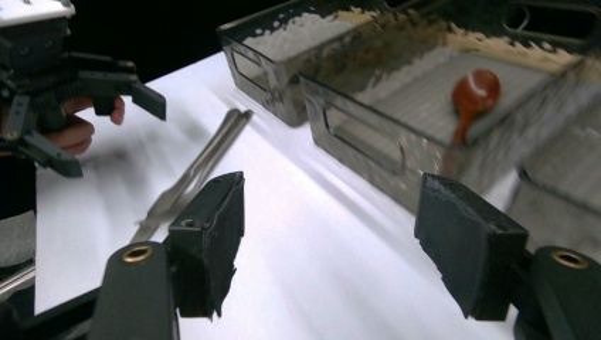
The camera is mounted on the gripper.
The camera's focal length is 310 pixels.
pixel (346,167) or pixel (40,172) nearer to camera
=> pixel (346,167)
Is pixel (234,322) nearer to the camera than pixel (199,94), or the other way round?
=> pixel (234,322)
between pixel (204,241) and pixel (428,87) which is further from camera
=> pixel (428,87)
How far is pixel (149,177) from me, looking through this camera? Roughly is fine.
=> 0.32 meters
